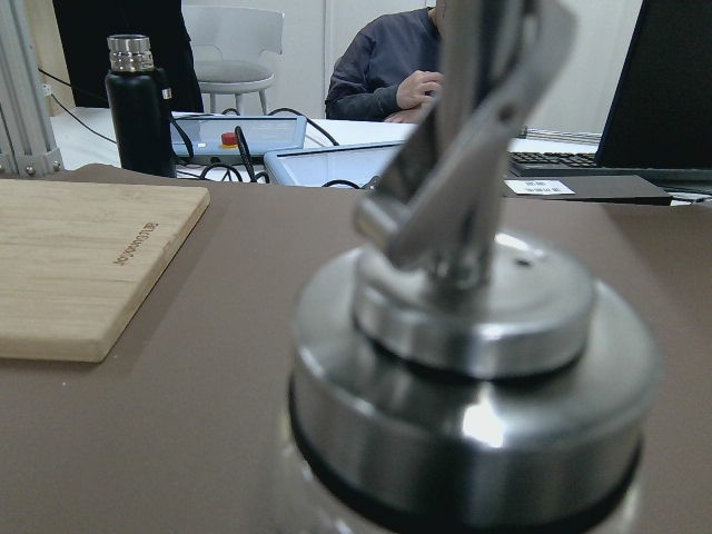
Operator: camera to the black flask @ x=140, y=100 distance pls
(Unit: cm) Use a full sentence.
Robot: The range from the camera to the black flask @ x=140, y=100 is 64.8 centimeters.
Operator: Compare the point at x=396, y=482 with the point at x=25, y=405: which one is closer to the camera? Use a full sentence.
Robot: Between the point at x=25, y=405 and the point at x=396, y=482, the nearer to the camera turns out to be the point at x=396, y=482.
Operator: If you measured from the camera, would the point at x=303, y=166 or the point at x=378, y=261 be closer? Use a full sentence.
Robot: Between the point at x=303, y=166 and the point at x=378, y=261, the one closer to the camera is the point at x=378, y=261.
Operator: depth from camera for the point at x=388, y=188
(Unit: cm) Use a full sentence.
Robot: From where the picture was taken, the point at x=388, y=188 is about 14.8 centimeters away.
Operator: Could you tell me how far apart the point at x=396, y=482 and the black flask @ x=140, y=100 really are? (Unit: cm) Use a full sentence.
Robot: Going straight from the point at x=396, y=482 to the black flask @ x=140, y=100 covers 62.9 centimeters.
